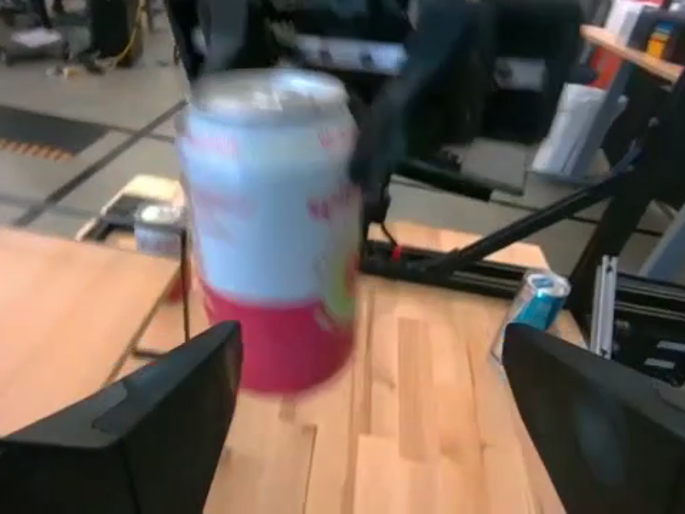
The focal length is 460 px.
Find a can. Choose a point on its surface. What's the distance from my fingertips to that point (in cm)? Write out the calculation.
Where the fingertips would meet: pixel (374, 342), depth ≈ 11.0 cm
Can: pixel (269, 129), depth ≈ 14.0 cm
Ahead = object depth - fingertip depth = 14.0 - 11.0 = 3.0 cm
Right of the fingertips ≈ -2.9 cm
Down from the fingertips ≈ -5.9 cm
Distance = √(ahead² + right² + down²) = √(3.0² + (-2.9)² + (-5.9)²) = 7.2 cm
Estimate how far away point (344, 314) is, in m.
0.178
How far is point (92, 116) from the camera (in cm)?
311.1
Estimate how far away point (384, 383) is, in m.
0.550
